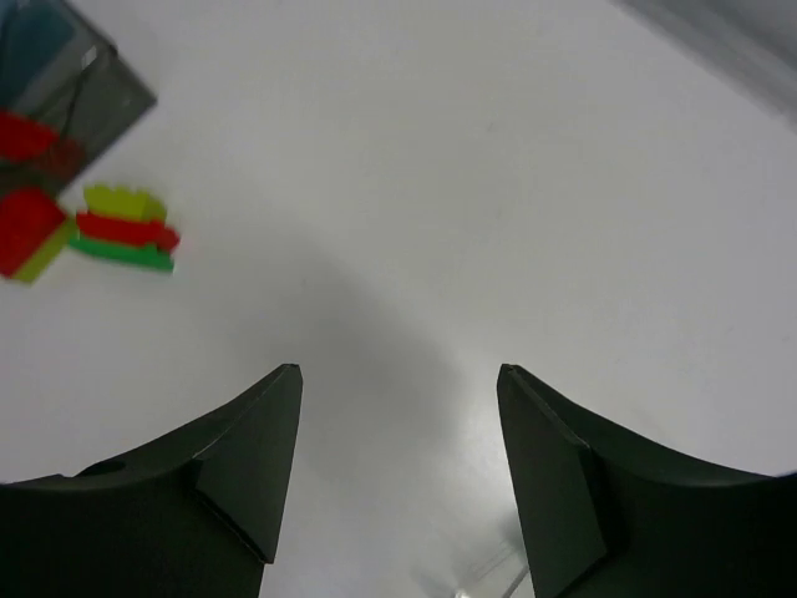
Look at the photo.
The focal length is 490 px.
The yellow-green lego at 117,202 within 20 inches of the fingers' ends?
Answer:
Yes.
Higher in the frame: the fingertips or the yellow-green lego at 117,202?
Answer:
The yellow-green lego at 117,202.
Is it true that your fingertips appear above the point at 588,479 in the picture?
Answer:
Yes.
